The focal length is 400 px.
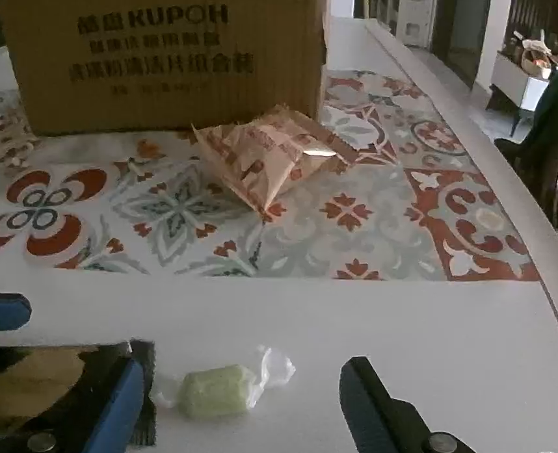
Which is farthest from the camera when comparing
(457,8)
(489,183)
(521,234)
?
(457,8)

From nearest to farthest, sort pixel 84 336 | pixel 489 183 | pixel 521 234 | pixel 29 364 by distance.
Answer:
pixel 29 364
pixel 84 336
pixel 521 234
pixel 489 183

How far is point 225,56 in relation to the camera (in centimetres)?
24.0

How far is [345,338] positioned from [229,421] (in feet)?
0.188

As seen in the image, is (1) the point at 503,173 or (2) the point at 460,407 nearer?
(2) the point at 460,407

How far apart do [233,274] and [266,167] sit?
0.059m

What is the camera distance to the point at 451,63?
282.0cm

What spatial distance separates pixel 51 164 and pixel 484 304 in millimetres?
282

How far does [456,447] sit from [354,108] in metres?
0.289

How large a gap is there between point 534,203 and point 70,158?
31.8cm

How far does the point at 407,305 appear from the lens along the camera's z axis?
170 millimetres

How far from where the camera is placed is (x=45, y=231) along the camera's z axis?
19.7 cm

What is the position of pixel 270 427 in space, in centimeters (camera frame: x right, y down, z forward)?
(-0.2, 6.9, 12.6)

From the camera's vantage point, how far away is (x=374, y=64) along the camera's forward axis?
42.0cm

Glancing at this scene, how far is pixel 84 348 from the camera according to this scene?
0.459ft

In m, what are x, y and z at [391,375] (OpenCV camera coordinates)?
(0.045, 0.057, 0.144)

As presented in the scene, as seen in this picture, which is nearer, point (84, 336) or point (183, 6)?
point (84, 336)

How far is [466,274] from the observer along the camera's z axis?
0.185 meters

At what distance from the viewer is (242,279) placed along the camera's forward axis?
17.7cm

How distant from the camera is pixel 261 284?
176 mm

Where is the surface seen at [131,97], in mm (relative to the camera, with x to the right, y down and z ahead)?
(-102, -93, 259)

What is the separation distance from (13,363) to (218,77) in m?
0.207

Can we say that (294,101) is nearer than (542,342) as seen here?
No
